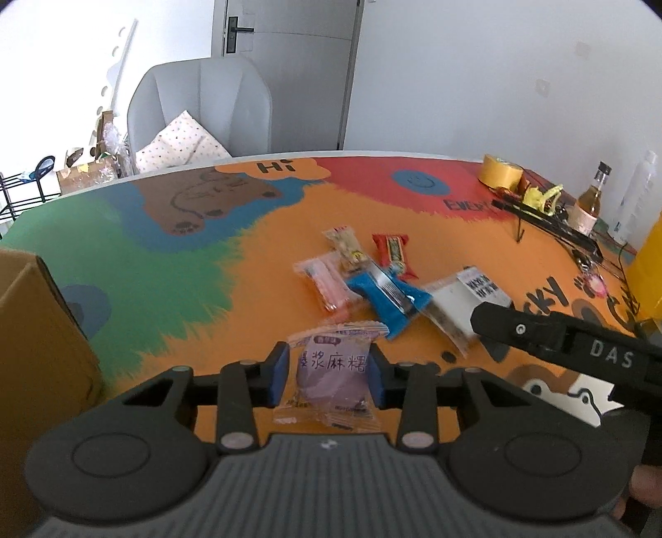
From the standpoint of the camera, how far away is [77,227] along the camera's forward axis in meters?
0.279

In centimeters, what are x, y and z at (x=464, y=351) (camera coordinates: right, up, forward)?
(10.1, -5.5, 20.6)

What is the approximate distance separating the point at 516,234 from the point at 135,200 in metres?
0.514

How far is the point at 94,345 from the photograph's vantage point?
6.89 inches

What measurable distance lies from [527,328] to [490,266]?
7.78 inches

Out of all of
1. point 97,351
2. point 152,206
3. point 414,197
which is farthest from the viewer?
point 414,197

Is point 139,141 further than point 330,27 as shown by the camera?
No

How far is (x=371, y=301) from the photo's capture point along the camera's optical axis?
22.0cm

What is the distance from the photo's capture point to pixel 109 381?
0.516 ft

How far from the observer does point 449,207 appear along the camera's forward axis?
1.301 feet

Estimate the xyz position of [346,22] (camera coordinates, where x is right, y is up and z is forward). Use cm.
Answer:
(11.9, 156.1, 140.5)

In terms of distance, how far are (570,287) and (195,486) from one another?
41.0 centimetres

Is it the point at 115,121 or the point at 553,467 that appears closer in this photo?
the point at 553,467

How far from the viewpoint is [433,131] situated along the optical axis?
115.7cm

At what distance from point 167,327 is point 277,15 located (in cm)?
187.4

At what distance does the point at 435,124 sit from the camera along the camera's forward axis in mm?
1139

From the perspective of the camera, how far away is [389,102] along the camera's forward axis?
4.581 ft

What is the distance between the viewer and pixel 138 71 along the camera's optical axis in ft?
3.872

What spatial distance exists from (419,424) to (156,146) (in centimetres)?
97.9

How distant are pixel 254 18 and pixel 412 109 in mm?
1053

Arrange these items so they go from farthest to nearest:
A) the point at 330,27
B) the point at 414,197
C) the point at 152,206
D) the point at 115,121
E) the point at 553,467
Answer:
the point at 330,27
the point at 115,121
the point at 414,197
the point at 152,206
the point at 553,467

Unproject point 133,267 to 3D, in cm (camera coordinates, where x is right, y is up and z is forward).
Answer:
(-17.7, 0.9, 24.1)

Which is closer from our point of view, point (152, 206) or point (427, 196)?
point (152, 206)
